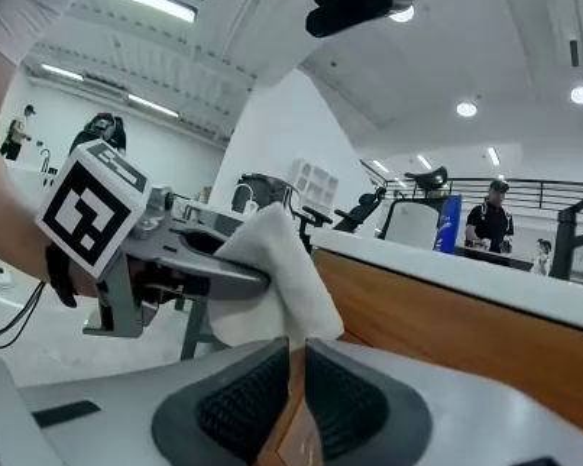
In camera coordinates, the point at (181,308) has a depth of one hundred fifty-six centimetres.
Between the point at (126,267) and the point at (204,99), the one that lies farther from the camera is the point at (204,99).
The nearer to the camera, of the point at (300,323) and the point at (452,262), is the point at (452,262).
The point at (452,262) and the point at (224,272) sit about eighteen centimetres from each other.
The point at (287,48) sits two hundred thirty centimetres from the camera.
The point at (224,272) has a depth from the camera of seventeen centimetres.
